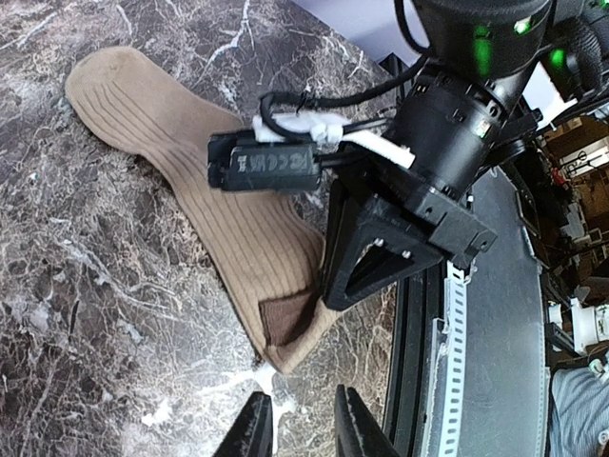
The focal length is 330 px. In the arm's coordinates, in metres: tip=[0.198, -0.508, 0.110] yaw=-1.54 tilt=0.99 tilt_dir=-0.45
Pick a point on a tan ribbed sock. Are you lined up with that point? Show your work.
Tan ribbed sock: pixel (265, 251)
Going straight down, the gripper lands at: (206, 384)
Gap right in the picture ≈ 0.032 m
Gap up in the picture ≈ 0.083 m
Picture right, in the arm's axes = (cos(yaw), sin(yaw)) = (cos(-1.54), sin(-1.54)) = (0.031, -1.000)
Picture up, in the arm's axes = (-sin(yaw), cos(yaw)) = (1.000, 0.031)
Move = gap right · picture right + gap up · picture up = 0.032 · (0.031, -1.000) + 0.083 · (1.000, 0.031) = (0.084, -0.029) m
Target = tip + move = (0.198, -0.508) + (0.084, -0.029) = (0.282, -0.537) m
Length of the move = √(0.084² + (-0.029)²) = 0.089 m
Lined up (within 0.02 m)? 0.089 ≥ 0.02, so no
